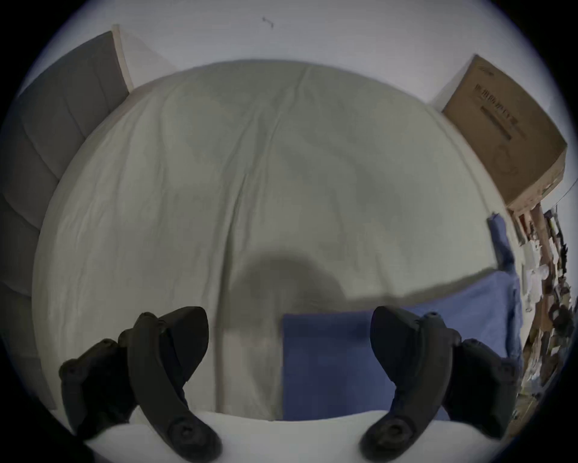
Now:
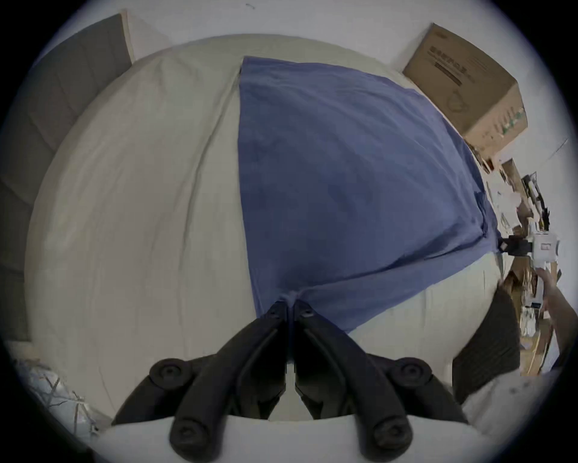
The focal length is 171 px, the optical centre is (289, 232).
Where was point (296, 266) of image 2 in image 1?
out of view
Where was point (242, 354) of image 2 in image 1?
on the gripper
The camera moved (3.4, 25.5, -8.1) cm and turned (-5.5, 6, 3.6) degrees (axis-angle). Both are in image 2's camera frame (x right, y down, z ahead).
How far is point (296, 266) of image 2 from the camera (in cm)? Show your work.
Same point in image 1: out of view, so can't triangulate
Depth by eye ≈ 14.3 cm
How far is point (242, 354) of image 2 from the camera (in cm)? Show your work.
Same point in image 1: it moves with the camera, so can't triangulate
Depth by eye ≈ 5.6 cm
